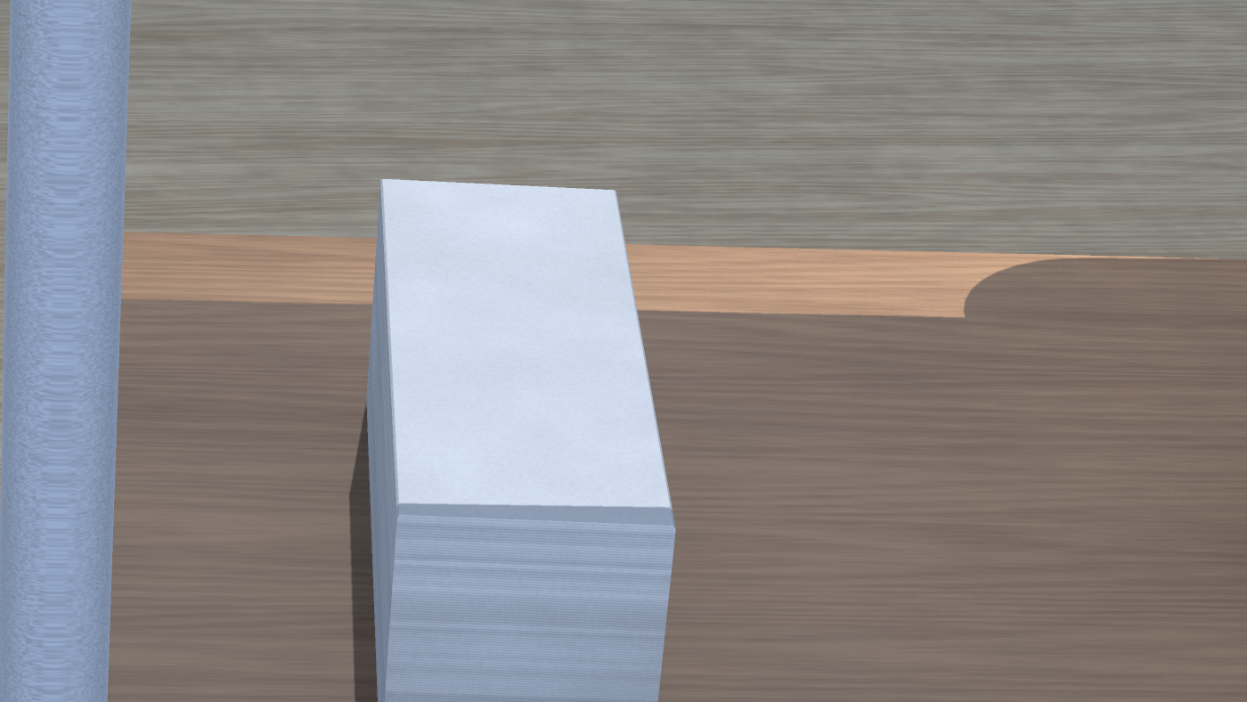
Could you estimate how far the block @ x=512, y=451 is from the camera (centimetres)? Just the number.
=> 68.3
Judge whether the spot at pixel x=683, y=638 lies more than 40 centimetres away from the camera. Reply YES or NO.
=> YES
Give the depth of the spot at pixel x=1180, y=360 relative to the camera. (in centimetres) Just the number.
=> 85.2
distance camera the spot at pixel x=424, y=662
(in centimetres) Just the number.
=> 67.2
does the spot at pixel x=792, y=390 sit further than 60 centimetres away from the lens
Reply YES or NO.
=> YES
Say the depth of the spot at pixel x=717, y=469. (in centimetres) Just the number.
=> 78.9
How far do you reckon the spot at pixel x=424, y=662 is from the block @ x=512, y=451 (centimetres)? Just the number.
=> 3.9
